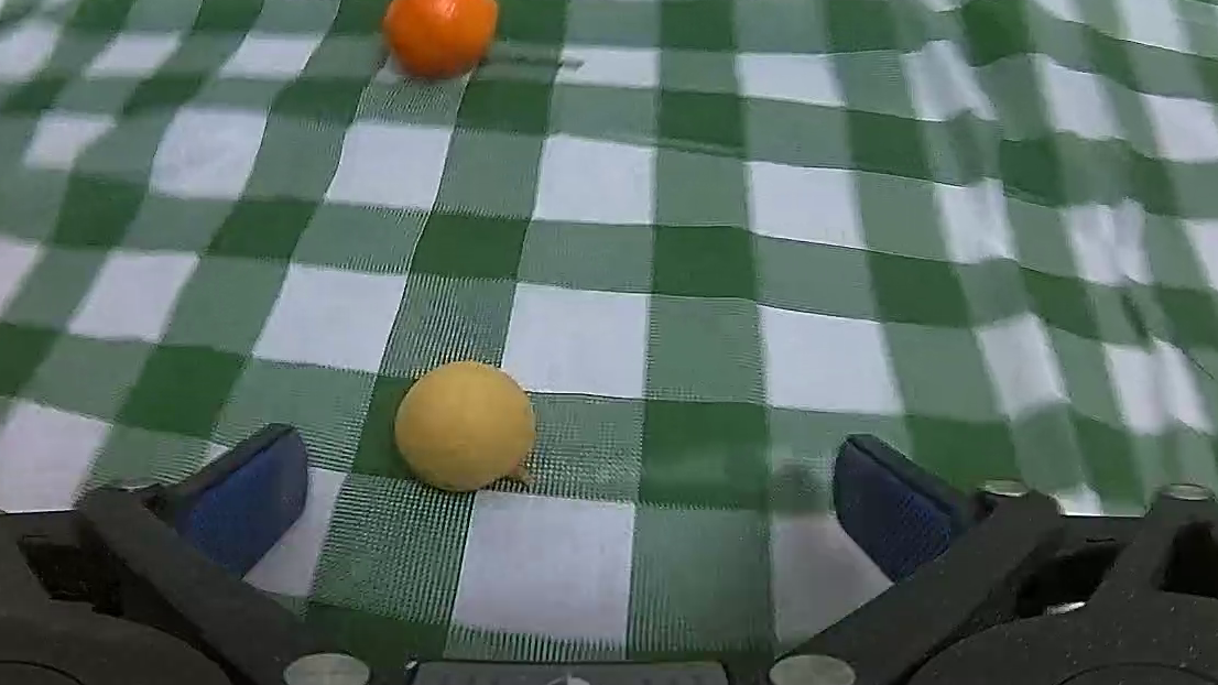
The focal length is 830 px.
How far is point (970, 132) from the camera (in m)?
0.250
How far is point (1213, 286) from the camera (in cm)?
20.3
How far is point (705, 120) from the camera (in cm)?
25.4
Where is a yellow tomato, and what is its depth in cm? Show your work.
Position in the image: (461, 427)
Opposite edges: (393, 426), (536, 426)
Size in pixels = 536 - 393 = 143 px
Actual size: about 2.9 cm
Depth = focal length * actual size / size in pixels = 830 * 2.9 / 143 = 16.8 cm
